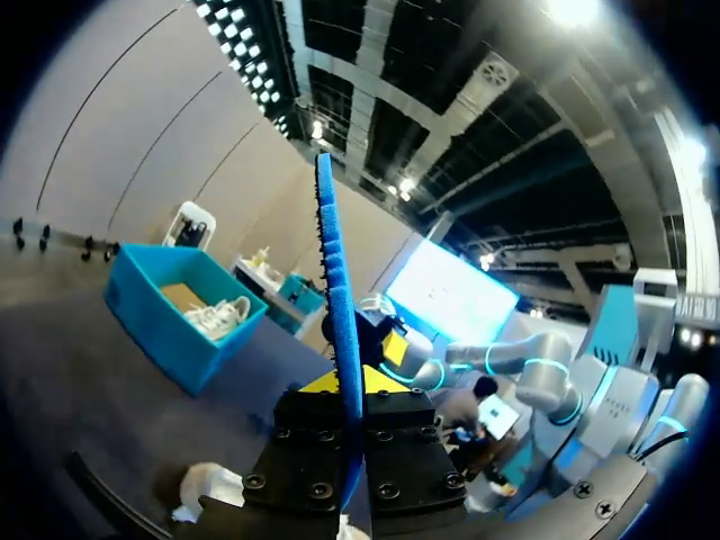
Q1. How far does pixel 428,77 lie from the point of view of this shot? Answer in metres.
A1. Somewhere near 2.77 metres.

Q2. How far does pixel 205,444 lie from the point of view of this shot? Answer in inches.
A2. It's 10 inches away.

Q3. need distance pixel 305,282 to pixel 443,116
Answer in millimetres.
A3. Around 3780 millimetres.

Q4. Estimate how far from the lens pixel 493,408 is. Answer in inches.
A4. Estimated at 79 inches.

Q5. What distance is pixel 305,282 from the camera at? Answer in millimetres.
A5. Estimated at 1847 millimetres.

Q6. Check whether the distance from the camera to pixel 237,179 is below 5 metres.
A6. yes

